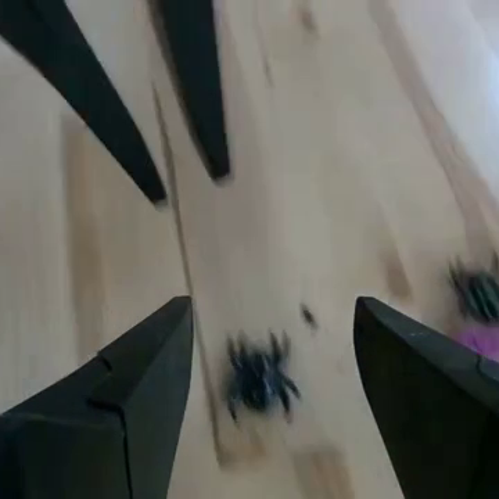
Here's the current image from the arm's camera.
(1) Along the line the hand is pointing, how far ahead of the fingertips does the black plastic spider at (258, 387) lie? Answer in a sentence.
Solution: The forward offset of the black plastic spider at (258, 387) from the gripper's fingertips along the gripper's pointing direction is 3.9 cm.
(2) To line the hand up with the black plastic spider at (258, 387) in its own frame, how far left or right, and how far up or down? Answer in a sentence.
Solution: To line the gripper up with the black plastic spider at (258, 387) in its own frame, it should move 0.3 cm to the left and 4.9 cm down.
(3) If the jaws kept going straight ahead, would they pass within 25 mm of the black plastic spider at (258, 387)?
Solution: No.
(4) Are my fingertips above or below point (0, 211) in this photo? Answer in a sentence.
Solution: In the photo, the fingertips are below point (0, 211).
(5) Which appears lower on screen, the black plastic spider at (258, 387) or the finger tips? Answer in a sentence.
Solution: In the picture, the black plastic spider at (258, 387) appears lower than the finger tips.
